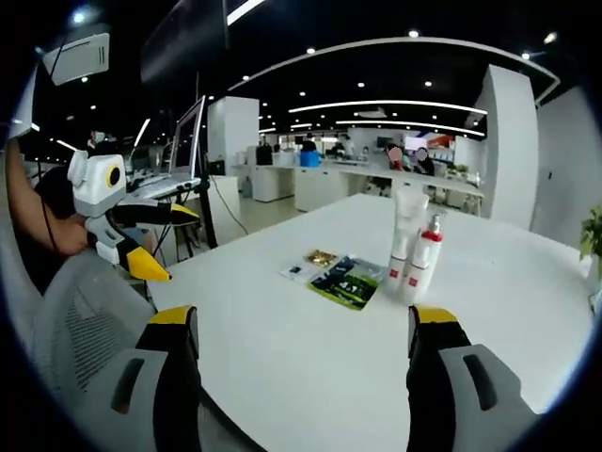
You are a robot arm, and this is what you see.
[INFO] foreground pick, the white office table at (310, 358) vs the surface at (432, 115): The white office table at (310, 358).
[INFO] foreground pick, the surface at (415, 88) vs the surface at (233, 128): The surface at (415, 88).
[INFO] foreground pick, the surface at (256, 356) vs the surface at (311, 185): The surface at (256, 356).
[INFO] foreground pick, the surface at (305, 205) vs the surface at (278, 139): The surface at (305, 205).
